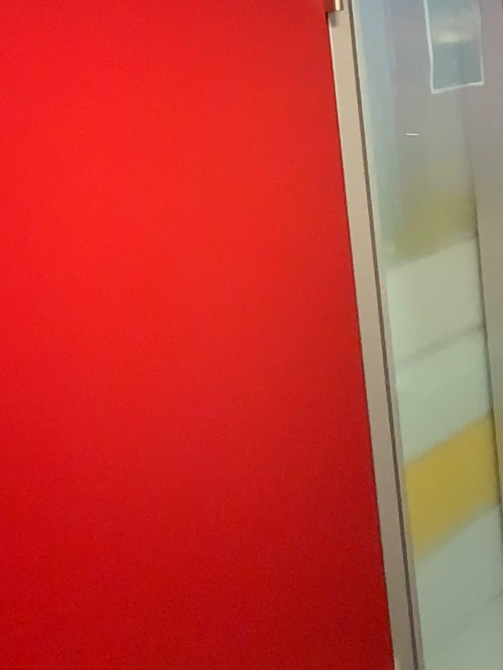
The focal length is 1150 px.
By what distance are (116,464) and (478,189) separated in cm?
95

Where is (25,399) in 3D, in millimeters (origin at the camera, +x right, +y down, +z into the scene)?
(-238, 67, 1248)

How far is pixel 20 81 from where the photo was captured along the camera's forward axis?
120 cm

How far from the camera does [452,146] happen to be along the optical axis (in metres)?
2.01

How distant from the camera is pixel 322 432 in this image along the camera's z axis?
1655 mm

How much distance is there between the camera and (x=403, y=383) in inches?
77.7

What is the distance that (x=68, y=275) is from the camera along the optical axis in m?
1.27

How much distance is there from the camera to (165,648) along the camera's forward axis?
144cm

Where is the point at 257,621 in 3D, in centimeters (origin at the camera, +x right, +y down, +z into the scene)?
(1, 38, 157)

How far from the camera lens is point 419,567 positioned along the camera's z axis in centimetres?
206

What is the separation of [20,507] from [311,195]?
603 mm

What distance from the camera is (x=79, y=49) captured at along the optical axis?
125 cm

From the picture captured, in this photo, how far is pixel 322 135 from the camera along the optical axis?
5.25 feet

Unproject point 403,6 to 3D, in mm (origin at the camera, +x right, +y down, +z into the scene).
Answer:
(267, -580, 1974)
